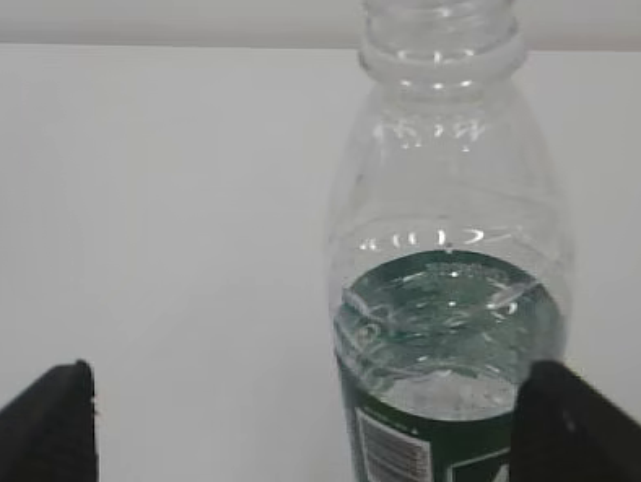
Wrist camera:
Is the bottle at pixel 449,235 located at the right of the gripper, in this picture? Yes.
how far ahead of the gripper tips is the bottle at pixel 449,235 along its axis ~58 millimeters.
